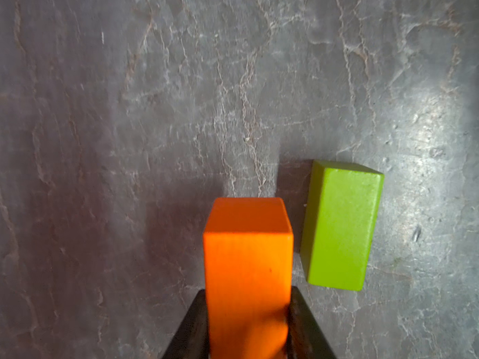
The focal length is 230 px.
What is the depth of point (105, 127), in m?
0.152
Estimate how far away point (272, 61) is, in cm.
13.6
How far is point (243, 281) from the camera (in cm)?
7.7
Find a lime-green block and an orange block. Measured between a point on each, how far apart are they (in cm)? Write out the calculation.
Lime-green block: at (346, 185), depth ~ 11.4 cm
Orange block: at (248, 233), depth ~ 7.4 cm
Offset in the image plane ~ 5.0 cm
Depth offset = 11.4 - 7.4 = 4.0 cm
Total distance = sqrt(offset in the image plane**2 + depth offset**2) = sqrt(5.0**2 + 4.0**2) = 6.4 cm
